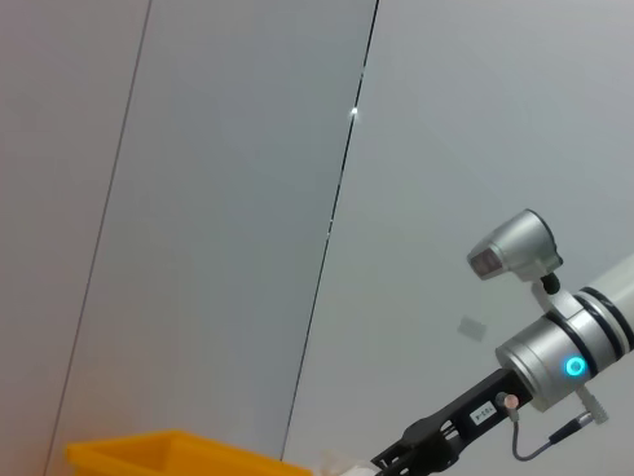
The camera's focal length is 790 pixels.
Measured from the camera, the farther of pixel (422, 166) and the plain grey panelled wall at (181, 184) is pixel (422, 166).
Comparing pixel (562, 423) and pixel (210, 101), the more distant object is pixel (562, 423).
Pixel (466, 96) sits 36.7 inches from the camera.
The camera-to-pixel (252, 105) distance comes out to 30.4 inches.
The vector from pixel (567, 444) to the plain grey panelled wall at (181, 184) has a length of 19.5 inches.
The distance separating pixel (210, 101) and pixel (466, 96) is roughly 14.0 inches.
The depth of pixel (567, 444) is 33.1 inches.
